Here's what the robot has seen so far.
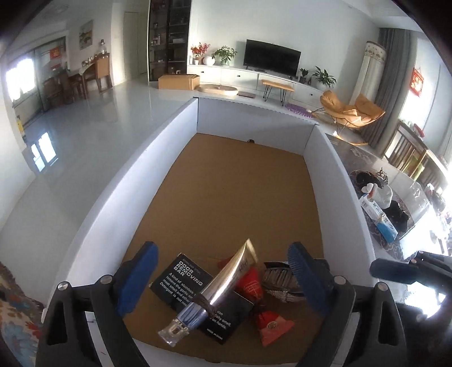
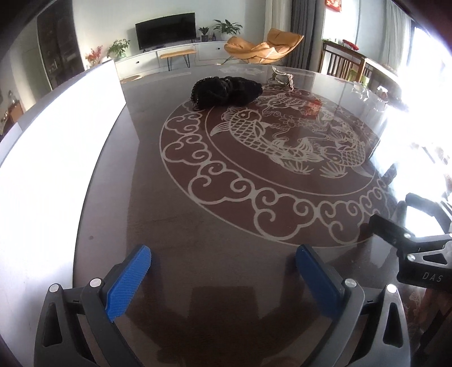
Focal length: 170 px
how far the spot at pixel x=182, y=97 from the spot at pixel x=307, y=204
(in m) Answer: 0.250
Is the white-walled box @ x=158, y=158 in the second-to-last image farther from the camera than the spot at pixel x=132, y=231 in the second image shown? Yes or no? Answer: Yes
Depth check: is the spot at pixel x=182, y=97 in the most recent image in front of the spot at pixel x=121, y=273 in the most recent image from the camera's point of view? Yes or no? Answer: No
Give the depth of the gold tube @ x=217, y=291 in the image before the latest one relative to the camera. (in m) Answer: 0.129
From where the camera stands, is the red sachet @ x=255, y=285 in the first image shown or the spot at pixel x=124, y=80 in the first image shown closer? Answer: red sachet @ x=255, y=285 in the first image shown
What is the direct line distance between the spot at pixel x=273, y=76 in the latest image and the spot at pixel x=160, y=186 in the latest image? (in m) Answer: 0.316
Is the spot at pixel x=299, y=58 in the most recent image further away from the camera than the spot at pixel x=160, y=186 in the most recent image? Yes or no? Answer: Yes
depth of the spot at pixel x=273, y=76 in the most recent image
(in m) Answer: 0.284
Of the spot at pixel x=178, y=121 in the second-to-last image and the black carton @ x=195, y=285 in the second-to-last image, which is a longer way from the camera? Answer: spot at pixel x=178, y=121 in the second-to-last image
